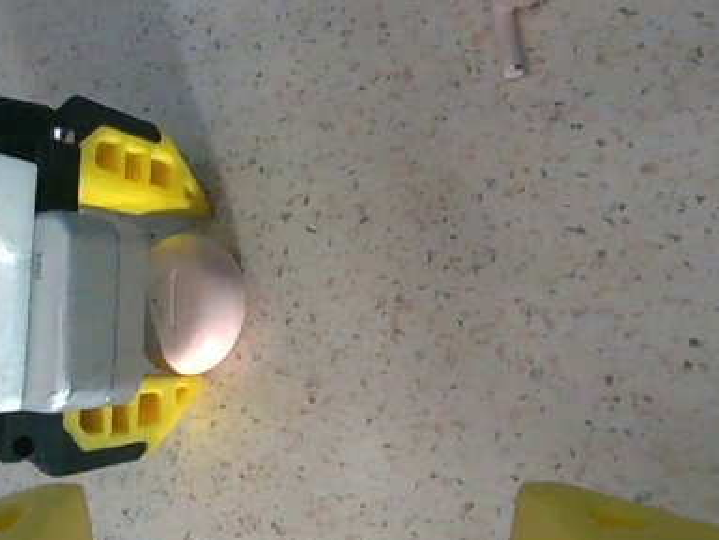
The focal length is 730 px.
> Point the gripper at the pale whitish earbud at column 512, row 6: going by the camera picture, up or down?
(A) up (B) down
A
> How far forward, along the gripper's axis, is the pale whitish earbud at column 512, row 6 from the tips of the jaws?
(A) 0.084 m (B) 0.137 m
B
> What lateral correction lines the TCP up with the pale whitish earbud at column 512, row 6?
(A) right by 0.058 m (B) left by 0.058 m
A
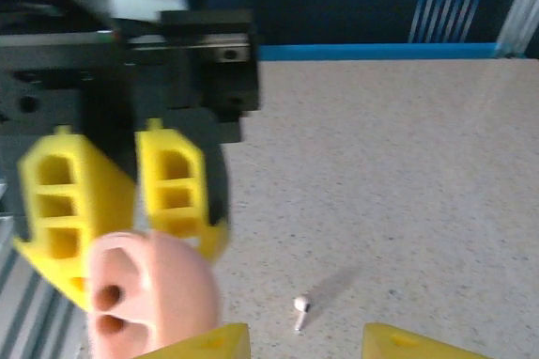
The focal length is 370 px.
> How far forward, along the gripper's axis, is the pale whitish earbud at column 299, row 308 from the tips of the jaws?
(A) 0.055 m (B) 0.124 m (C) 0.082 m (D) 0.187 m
D
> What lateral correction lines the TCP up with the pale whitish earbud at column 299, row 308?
Left by 0.003 m.
